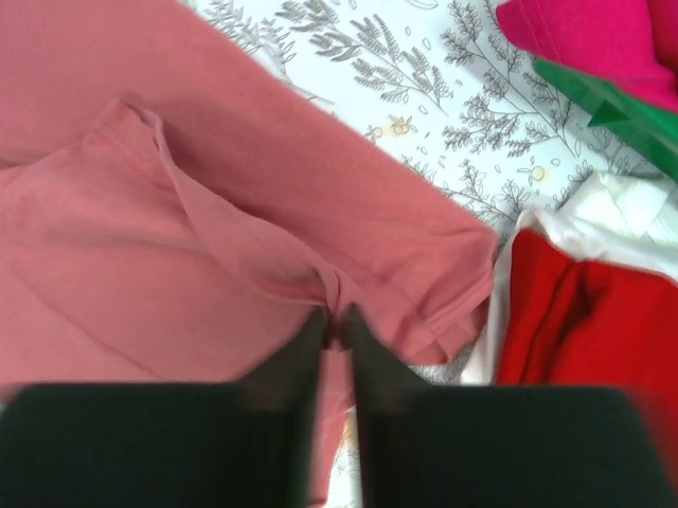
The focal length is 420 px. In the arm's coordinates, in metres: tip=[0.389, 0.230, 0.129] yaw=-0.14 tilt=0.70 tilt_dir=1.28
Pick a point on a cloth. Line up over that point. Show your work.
Cloth: at (175, 232)
Going straight down, the gripper lands at: (324, 283)
Gap right in the image ≈ -0.074 m
Gap up in the image ≈ 0.020 m
Image right, in the arm's axes = (cos(yaw), sin(yaw)) = (cos(-0.14), sin(-0.14)) = (0.990, -0.140)
Image up, in the arm's axes = (-sin(yaw), cos(yaw)) = (0.140, 0.990)
Move = gap right · image right + gap up · image up = -0.074 · (0.990, -0.140) + 0.020 · (0.140, 0.990) = (-0.070, 0.030) m
New position = tip + move = (0.389, 0.230) + (-0.070, 0.030) = (0.319, 0.260) m
Distance to move = √((-0.070)² + 0.030²) = 0.076 m
Already lined up (within 0.02 m)? 0.076 ≥ 0.02, so no
